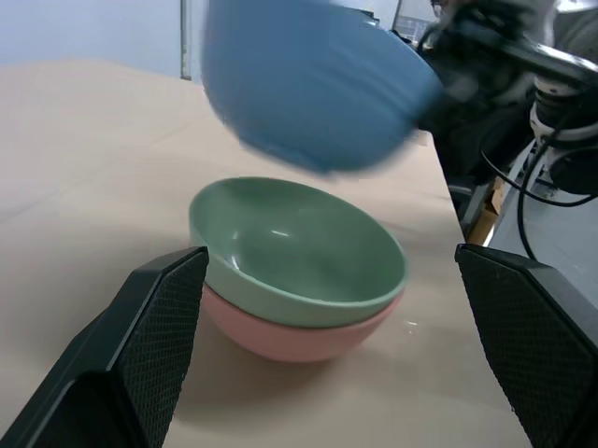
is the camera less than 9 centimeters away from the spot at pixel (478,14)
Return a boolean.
False
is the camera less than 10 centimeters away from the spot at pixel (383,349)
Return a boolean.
False
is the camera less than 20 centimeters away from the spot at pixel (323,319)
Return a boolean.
True
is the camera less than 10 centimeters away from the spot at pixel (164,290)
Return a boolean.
True
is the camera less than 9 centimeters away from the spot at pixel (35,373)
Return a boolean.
False
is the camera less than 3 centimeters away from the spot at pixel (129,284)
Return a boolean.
False
